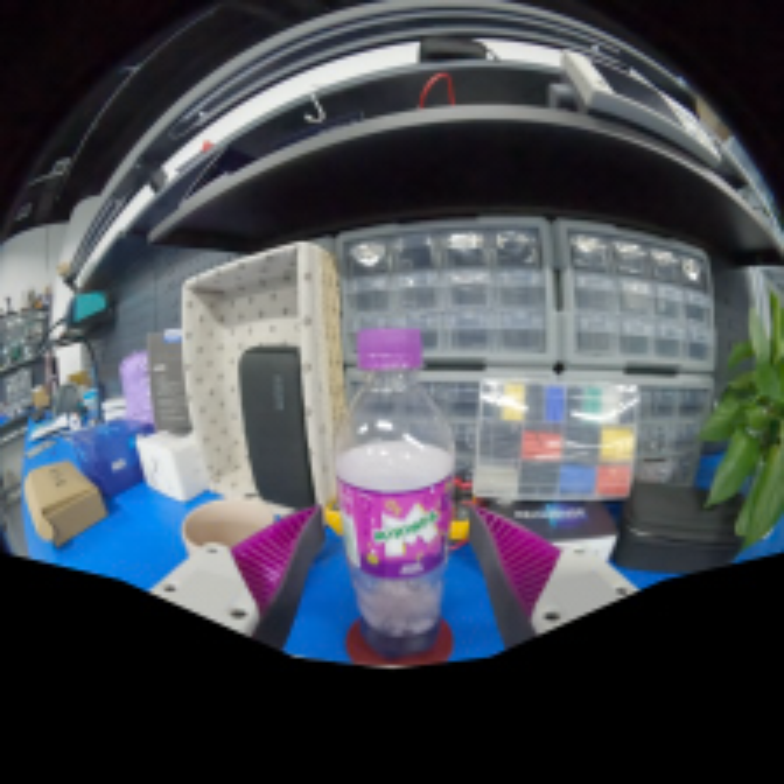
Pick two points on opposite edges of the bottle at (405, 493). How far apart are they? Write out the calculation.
Real span ≈ 4.9 cm
Endpoints: (341, 493), (449, 493)
Span in the image = 449 - 341 = 108 px
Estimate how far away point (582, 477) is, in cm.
27.7
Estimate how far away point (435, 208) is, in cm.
44.5
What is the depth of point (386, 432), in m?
0.12
